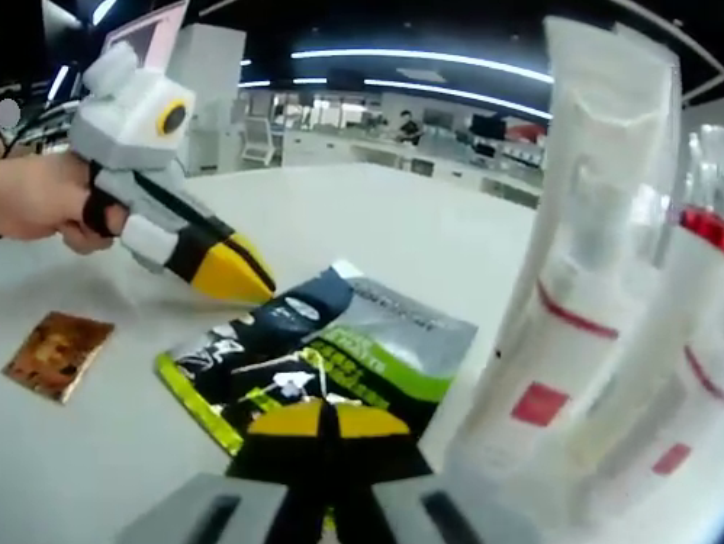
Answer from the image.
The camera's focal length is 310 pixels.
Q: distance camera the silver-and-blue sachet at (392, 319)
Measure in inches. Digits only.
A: 7.6
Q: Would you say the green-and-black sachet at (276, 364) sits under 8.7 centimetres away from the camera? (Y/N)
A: N
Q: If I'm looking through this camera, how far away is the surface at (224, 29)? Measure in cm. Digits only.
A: 321.7
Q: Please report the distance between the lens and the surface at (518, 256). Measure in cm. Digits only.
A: 40.4
